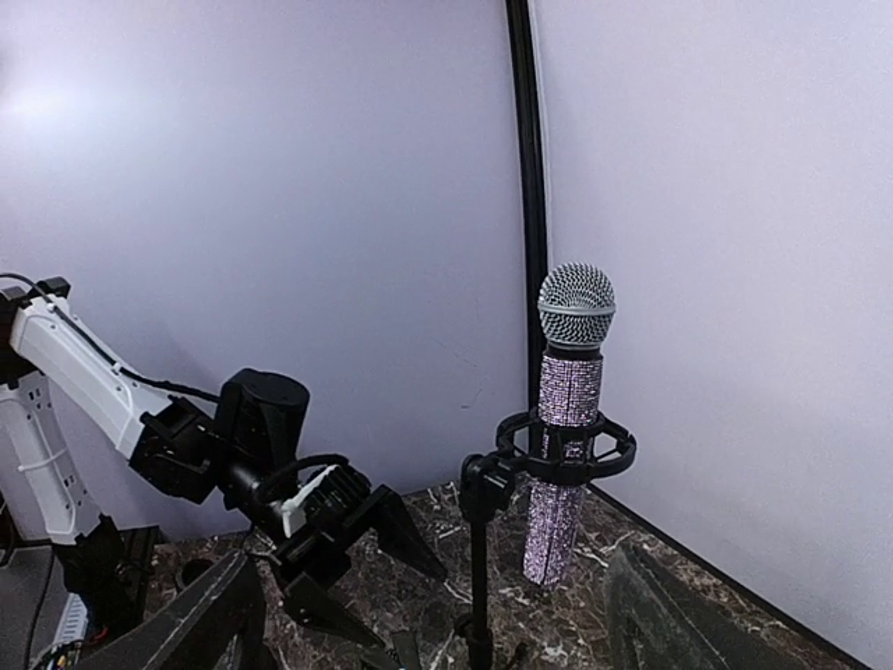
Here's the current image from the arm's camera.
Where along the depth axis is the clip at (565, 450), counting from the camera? 296 mm.
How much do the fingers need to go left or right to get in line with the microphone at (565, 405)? 83 mm right.
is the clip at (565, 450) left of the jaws No.
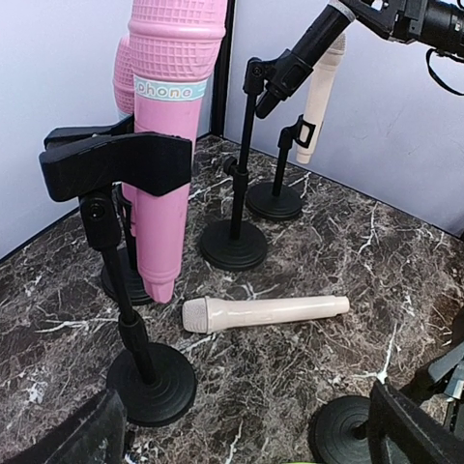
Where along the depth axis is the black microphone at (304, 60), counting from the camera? 341 mm.
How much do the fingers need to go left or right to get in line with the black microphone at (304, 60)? 71 mm right.
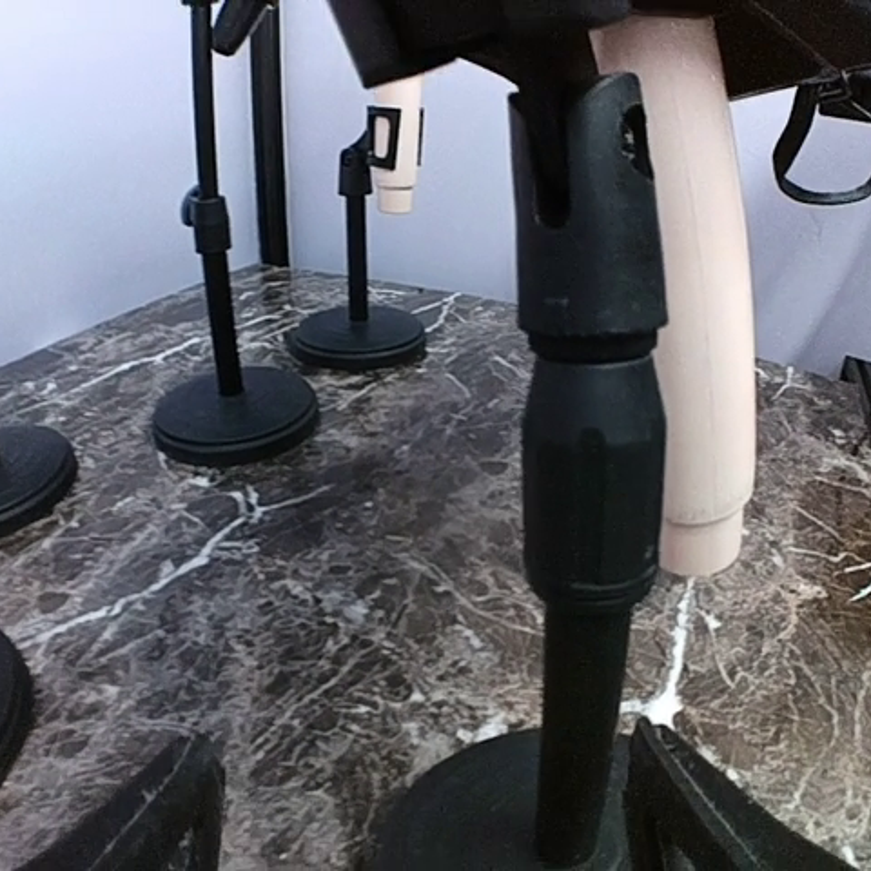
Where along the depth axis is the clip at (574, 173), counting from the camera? 74 mm.
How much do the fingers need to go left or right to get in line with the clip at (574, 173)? 19 mm right.
